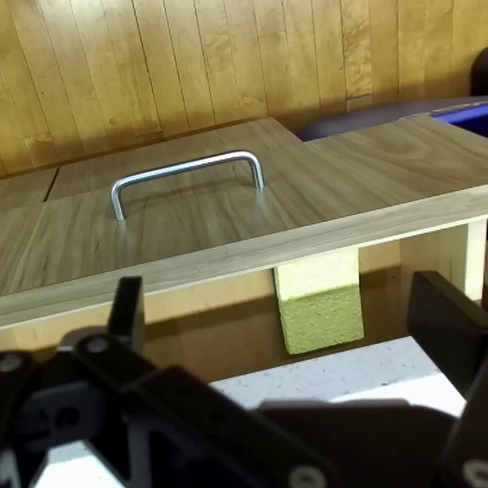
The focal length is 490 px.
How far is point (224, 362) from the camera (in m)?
0.454
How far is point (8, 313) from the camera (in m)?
0.292
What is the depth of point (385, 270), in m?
0.434
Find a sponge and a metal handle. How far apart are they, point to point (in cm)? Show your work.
Sponge: at (318, 280), depth ≈ 40.8 cm
Metal handle: at (177, 168), depth ≈ 33.9 cm
Offset across the image ≈ 14.2 cm
Depth offset = 40.8 − 33.9 = 6.9 cm
Total distance = √(offset across the image² + depth offset²) = √(14.2² + 6.9²) = 15.8 cm
